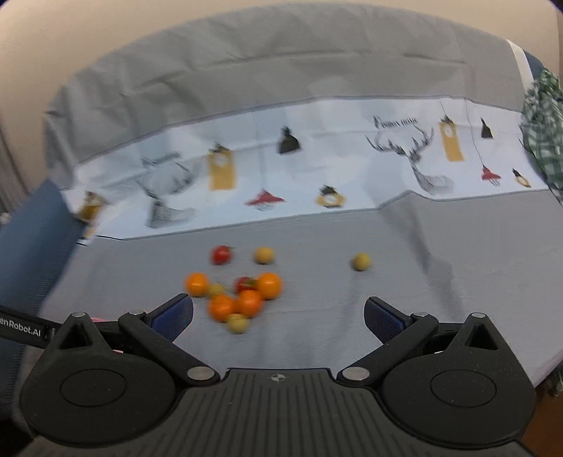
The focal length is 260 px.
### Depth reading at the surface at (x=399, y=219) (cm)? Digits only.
44.3

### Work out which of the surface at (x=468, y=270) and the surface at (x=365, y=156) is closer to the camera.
surface at (x=468, y=270)

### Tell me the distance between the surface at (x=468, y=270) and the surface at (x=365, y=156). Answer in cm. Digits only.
36.2

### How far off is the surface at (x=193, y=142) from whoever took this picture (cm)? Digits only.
57.9

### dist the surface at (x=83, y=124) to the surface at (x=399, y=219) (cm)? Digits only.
78.1

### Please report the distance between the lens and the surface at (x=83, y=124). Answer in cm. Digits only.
50.3

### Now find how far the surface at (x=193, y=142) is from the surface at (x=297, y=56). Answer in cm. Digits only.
32.9

